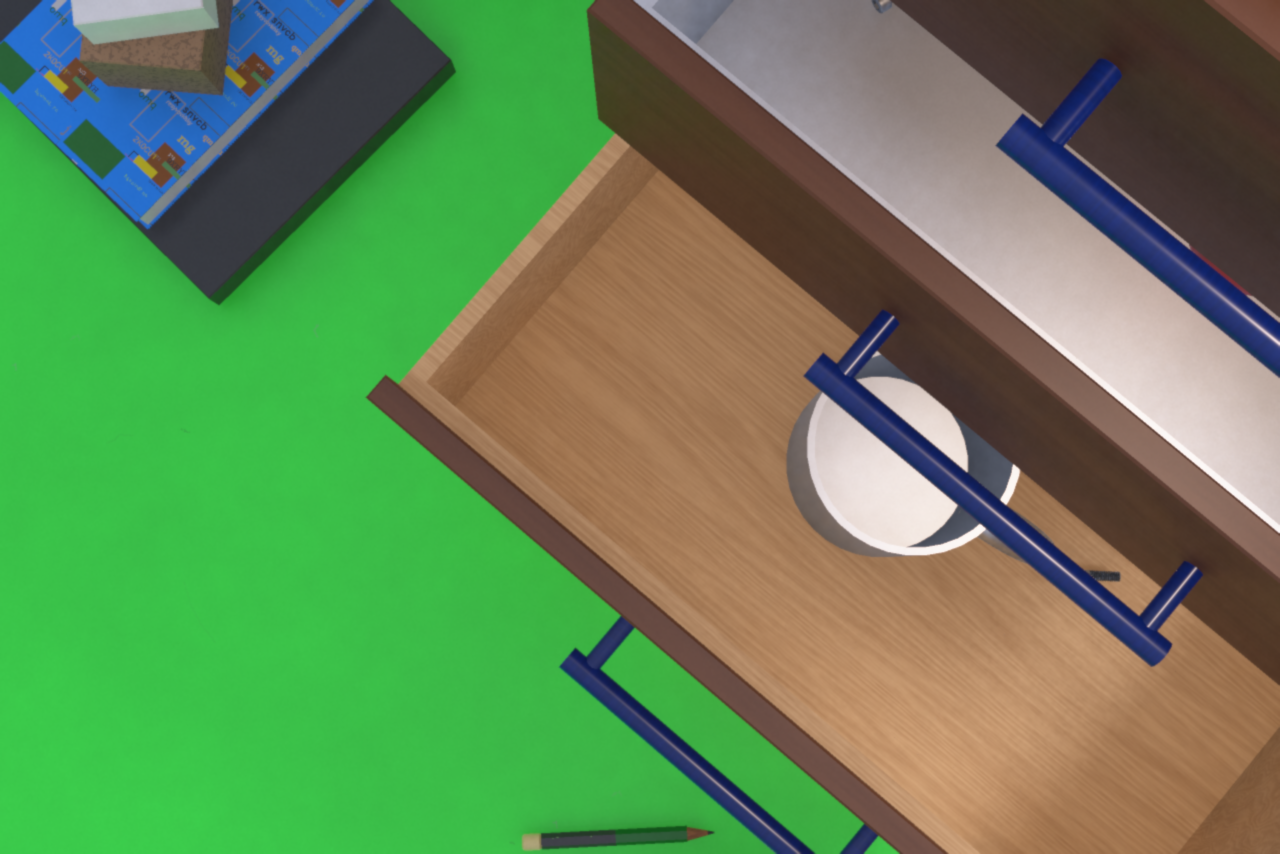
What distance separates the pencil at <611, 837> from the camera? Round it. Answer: ~89 cm
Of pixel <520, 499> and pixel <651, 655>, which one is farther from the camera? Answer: pixel <651, 655>
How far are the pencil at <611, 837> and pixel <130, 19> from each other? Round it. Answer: ~49 cm
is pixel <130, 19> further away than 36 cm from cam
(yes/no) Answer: yes
